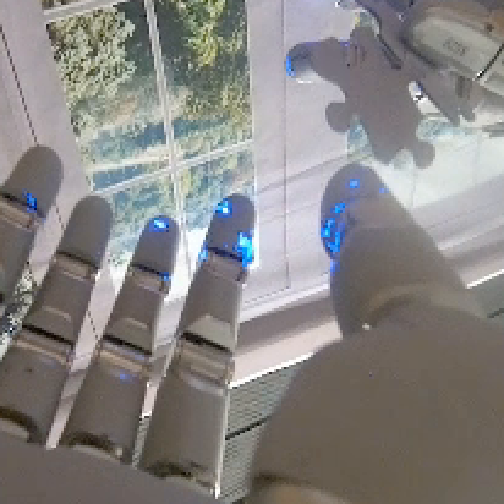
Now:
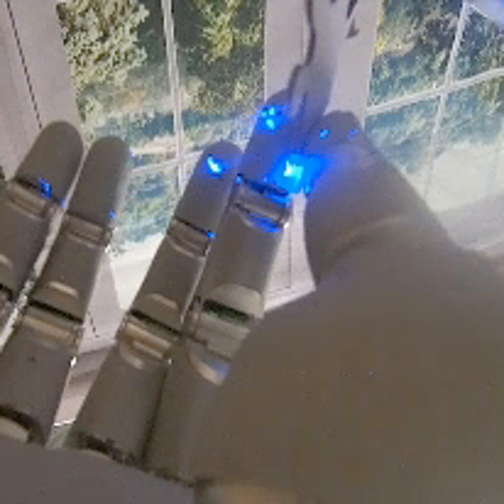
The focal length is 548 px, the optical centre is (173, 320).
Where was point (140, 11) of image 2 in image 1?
[127, 25]
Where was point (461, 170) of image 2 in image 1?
[445, 160]
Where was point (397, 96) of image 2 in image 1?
hidden
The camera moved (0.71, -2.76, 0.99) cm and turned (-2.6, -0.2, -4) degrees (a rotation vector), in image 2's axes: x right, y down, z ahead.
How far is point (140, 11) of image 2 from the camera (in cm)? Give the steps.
In image 1: (127, 25)
Lens distortion: small, but non-square pixels can throw off triangulation
Depth ≈ 57.5 cm
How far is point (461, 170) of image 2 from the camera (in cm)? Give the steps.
In image 1: (445, 160)
Lens distortion: small, but non-square pixels can throw off triangulation
Depth ≈ 86.4 cm
